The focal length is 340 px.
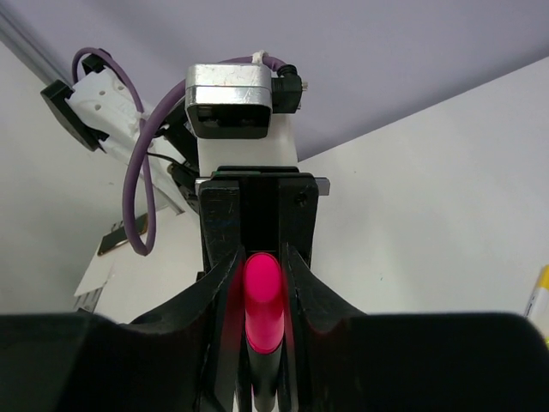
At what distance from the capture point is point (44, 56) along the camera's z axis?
581 mm

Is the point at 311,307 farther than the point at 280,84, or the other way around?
the point at 280,84

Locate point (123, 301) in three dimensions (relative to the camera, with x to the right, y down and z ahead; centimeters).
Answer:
(-32.2, 19.5, 70.7)

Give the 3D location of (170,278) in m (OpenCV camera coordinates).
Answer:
(-0.213, 0.140, 0.679)

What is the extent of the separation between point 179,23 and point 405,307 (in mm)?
559

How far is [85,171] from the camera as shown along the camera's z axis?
79.2 centimetres

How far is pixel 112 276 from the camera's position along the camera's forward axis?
2.601ft

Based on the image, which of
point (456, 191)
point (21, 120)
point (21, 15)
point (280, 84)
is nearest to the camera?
point (280, 84)

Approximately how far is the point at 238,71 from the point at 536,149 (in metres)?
0.492

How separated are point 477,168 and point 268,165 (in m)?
0.422

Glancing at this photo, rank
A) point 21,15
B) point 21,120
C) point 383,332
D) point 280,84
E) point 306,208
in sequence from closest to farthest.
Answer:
point 383,332, point 280,84, point 306,208, point 21,15, point 21,120

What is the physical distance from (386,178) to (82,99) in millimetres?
458

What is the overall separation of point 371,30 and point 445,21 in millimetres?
122

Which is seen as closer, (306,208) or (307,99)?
(306,208)

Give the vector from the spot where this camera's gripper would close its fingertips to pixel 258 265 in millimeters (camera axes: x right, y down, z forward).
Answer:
(-1, 2, -23)

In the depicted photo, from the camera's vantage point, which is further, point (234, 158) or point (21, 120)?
point (21, 120)

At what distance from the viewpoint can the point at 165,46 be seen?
0.591 m

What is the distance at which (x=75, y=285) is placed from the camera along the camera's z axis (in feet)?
3.642

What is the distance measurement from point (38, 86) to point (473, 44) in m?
0.807

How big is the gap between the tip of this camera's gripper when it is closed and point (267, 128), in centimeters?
7.7

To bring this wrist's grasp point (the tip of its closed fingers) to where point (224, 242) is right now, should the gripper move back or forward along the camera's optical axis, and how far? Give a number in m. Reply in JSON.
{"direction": "forward", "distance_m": 0.041}

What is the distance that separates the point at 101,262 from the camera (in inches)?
33.97

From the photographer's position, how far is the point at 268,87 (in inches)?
6.60

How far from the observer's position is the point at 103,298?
2.462ft

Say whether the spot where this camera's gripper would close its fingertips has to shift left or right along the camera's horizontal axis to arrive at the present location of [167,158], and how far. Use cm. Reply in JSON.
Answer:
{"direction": "left", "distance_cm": 10.7}

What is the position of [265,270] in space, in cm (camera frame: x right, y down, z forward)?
(-0.4, 2.3, 12.4)

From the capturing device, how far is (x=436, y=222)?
474mm
